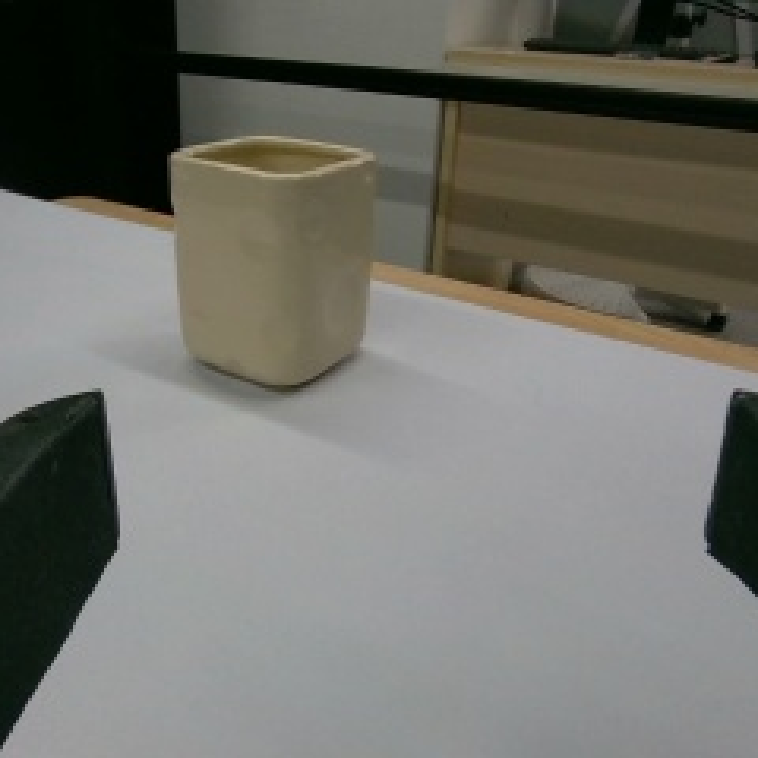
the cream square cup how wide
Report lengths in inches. The cream square cup: about 3.7 inches.
